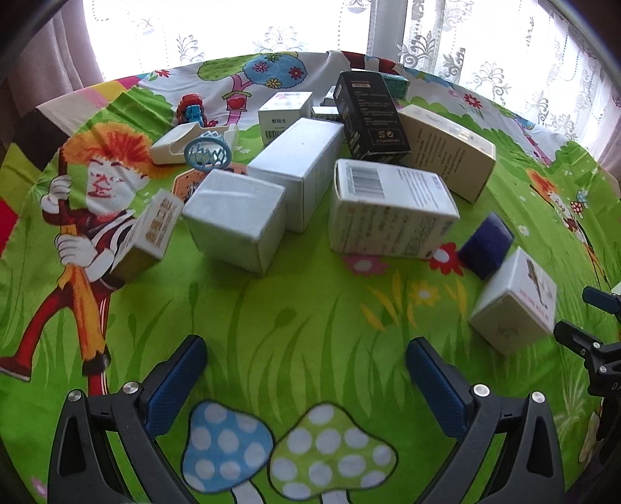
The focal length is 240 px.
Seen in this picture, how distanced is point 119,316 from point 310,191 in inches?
5.67

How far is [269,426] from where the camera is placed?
0.300 feet

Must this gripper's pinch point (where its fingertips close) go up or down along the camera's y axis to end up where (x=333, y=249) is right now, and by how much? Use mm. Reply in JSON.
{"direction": "up", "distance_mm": 44}

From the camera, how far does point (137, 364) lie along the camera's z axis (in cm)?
10.3

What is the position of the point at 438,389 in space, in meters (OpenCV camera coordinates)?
(0.052, 0.049, 0.076)

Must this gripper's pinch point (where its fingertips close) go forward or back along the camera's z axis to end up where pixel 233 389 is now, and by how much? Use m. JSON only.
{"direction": "back", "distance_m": 0.029}

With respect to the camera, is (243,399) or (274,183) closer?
(243,399)

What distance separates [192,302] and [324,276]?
0.251ft

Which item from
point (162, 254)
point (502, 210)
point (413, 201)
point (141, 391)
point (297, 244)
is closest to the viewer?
point (141, 391)

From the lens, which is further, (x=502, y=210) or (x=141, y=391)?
(x=502, y=210)

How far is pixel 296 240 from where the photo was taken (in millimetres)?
143

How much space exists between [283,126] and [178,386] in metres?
0.21

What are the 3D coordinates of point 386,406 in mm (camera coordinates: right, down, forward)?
(37, 66, 95)

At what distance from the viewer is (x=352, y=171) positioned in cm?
12.0

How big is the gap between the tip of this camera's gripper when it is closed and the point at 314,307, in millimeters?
16

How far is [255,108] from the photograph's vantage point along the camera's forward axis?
0.875 feet

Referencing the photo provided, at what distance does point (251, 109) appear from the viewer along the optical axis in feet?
0.87

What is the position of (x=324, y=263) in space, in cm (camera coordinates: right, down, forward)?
(0.9, -0.1, 13.5)

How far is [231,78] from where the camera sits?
0.26 metres

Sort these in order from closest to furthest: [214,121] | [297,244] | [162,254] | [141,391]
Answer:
[141,391], [162,254], [297,244], [214,121]

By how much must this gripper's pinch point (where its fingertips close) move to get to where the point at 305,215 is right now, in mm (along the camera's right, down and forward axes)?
(-1, -64, 7)

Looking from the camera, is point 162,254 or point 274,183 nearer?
point 162,254

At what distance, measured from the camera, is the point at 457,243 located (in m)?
0.14

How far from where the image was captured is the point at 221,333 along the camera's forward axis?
0.378ft

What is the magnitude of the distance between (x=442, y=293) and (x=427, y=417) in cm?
7.1

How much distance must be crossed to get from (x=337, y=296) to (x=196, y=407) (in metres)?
0.09

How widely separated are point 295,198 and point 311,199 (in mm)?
16
